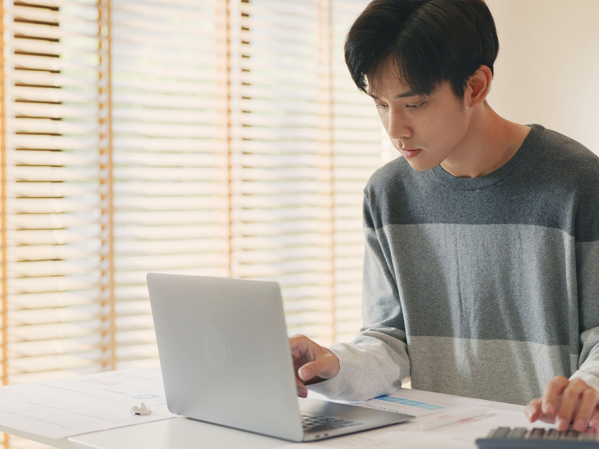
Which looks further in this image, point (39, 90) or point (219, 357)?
point (39, 90)

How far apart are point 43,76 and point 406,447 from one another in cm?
154

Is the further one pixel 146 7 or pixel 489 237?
pixel 146 7

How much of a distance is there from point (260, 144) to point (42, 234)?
74 centimetres

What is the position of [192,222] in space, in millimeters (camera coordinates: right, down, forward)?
(-318, -6, 2311)

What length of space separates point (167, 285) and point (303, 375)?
0.23m

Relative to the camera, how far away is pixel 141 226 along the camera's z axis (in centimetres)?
224

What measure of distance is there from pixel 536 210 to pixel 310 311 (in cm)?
136

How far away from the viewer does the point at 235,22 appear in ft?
7.81

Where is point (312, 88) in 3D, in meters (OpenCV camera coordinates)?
(0.04, -0.46, 2.59)

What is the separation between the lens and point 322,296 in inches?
104

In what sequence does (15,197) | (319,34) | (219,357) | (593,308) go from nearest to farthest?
(219,357)
(593,308)
(15,197)
(319,34)

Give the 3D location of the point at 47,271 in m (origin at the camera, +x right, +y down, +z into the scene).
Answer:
(-0.66, 0.12, 2.05)

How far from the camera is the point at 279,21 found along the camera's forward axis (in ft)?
8.20

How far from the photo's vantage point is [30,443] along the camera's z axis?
209 centimetres

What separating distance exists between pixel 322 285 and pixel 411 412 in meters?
1.53

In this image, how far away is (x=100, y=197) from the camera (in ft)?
7.07

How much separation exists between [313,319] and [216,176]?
1.99 ft

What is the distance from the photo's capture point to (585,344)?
1.24 metres

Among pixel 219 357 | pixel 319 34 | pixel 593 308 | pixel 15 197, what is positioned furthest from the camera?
pixel 319 34

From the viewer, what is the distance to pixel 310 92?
259 centimetres

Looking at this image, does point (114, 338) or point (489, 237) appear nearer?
point (489, 237)

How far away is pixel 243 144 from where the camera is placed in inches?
96.0
